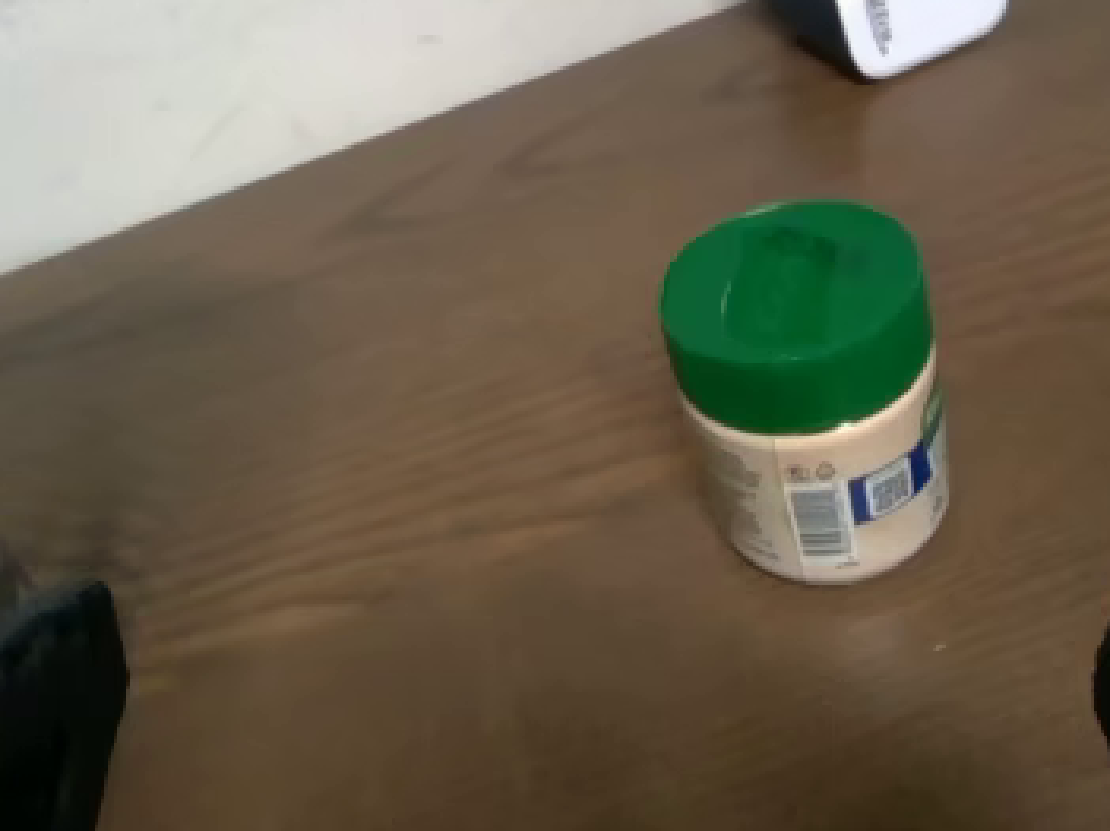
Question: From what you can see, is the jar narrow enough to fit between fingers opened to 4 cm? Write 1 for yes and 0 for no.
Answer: 0

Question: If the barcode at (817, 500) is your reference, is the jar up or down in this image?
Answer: Up

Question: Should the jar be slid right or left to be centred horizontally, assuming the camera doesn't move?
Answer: Left

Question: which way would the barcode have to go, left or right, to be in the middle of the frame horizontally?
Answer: Left

